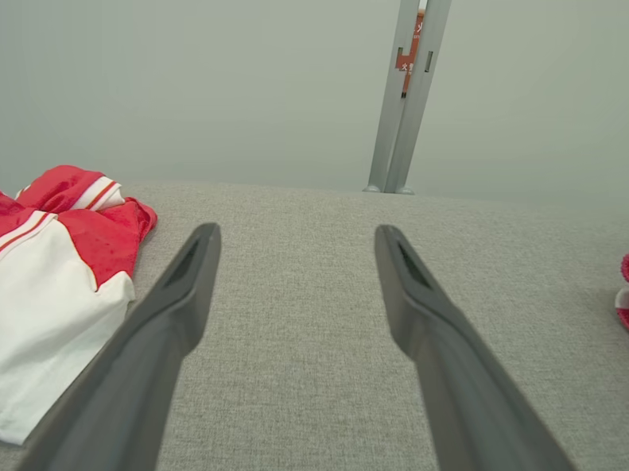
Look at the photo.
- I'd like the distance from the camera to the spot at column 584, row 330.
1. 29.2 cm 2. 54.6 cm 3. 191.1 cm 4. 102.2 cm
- 1. 29.2 cm
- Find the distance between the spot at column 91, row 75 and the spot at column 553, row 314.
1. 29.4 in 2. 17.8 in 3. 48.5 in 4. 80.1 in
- 1. 29.4 in
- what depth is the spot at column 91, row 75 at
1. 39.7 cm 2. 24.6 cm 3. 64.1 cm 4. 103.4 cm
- 3. 64.1 cm
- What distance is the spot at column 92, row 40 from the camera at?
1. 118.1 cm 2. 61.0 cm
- 2. 61.0 cm
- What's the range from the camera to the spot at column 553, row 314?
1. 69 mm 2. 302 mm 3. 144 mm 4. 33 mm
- 2. 302 mm
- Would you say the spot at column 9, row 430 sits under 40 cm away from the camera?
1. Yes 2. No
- 1. Yes
